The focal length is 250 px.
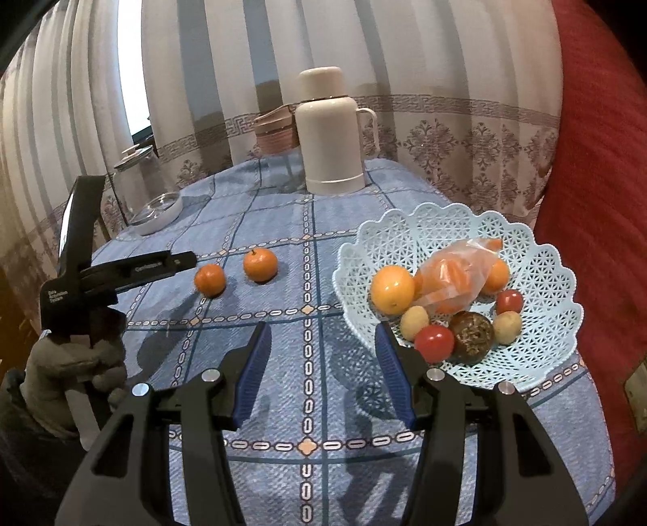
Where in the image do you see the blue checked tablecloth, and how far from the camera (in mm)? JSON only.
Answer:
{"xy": [282, 226], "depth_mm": 371}

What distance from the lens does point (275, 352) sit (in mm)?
201

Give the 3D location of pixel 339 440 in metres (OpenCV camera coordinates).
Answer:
(0.012, 0.114, 0.132)

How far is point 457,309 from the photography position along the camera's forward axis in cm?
17.1

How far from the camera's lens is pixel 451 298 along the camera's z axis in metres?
0.162

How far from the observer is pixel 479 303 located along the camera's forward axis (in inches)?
7.83

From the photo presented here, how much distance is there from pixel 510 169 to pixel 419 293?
78.6cm

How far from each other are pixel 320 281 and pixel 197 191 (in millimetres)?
506

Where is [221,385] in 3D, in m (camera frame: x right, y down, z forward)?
(-0.034, 0.041, 0.073)

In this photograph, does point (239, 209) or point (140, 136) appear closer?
point (239, 209)

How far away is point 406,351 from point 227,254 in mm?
305

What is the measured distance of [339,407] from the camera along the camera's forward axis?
0.503ft

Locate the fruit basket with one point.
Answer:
(538, 259)

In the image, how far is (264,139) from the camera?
0.429 meters

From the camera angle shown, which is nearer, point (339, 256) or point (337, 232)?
point (339, 256)

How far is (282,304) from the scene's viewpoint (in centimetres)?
24.6

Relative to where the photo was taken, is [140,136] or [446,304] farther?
[140,136]

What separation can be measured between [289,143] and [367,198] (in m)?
0.185

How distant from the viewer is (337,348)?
19.4cm
